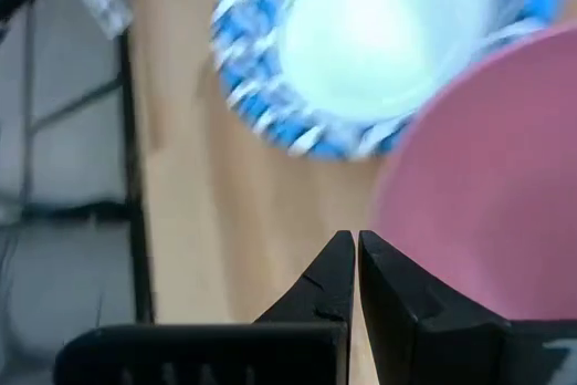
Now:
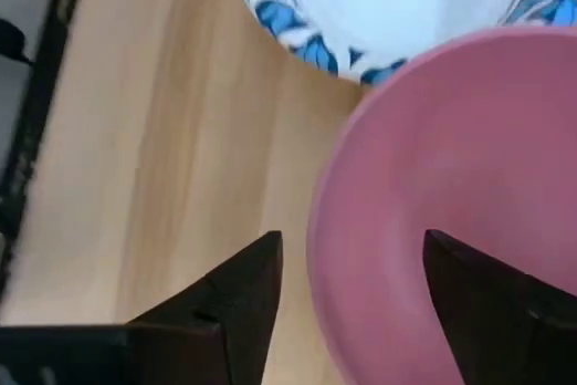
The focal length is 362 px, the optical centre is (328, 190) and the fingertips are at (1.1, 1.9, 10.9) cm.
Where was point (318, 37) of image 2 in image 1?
[328, 130]
